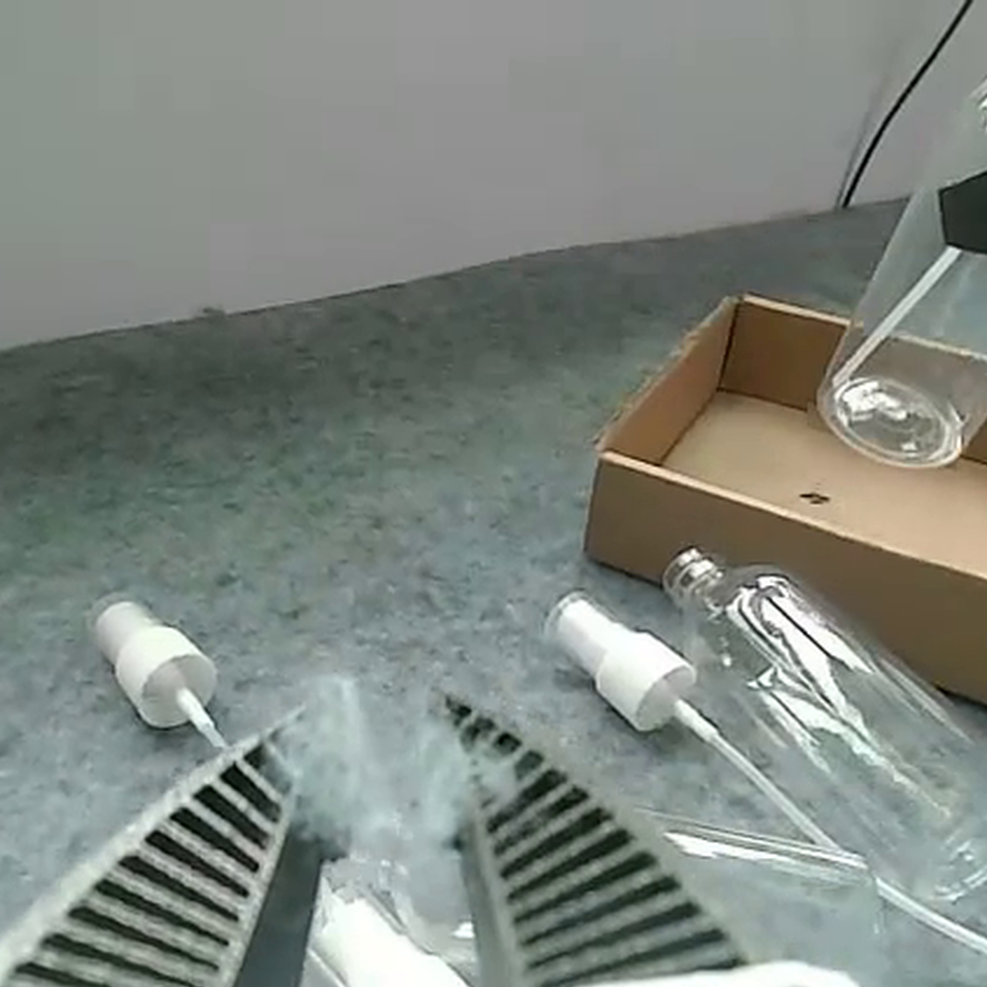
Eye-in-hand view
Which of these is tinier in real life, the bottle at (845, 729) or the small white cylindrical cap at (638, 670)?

The small white cylindrical cap.

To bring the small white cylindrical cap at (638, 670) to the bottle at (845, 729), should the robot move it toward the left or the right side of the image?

Right.

